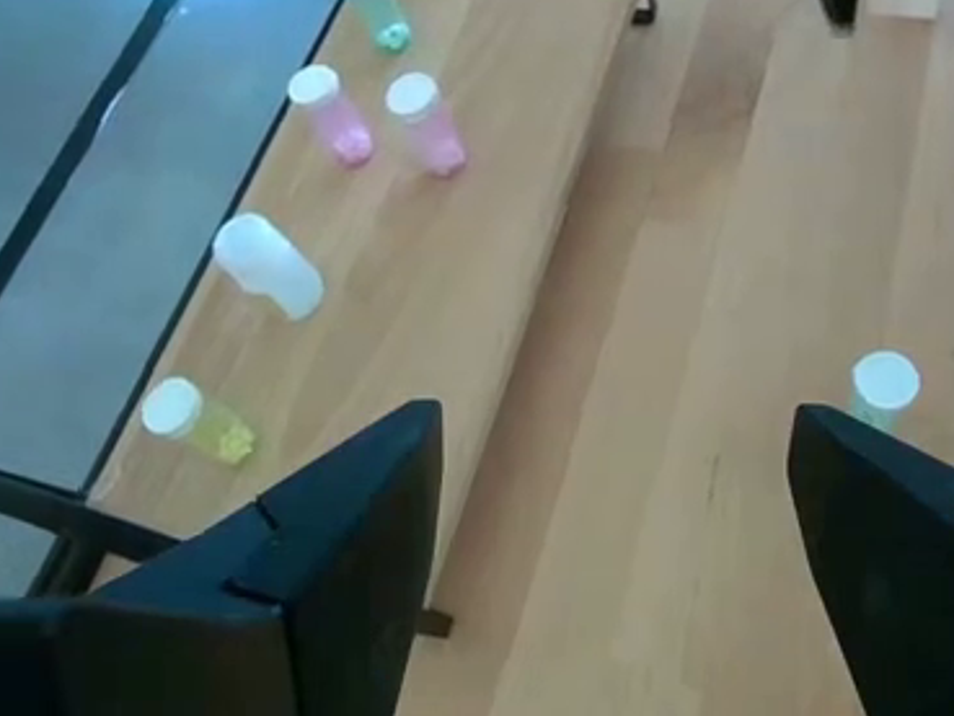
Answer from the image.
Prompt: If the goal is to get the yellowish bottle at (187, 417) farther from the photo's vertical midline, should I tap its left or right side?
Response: right

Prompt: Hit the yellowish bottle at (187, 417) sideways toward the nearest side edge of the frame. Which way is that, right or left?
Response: left

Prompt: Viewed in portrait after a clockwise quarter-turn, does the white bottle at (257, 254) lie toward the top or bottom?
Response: top

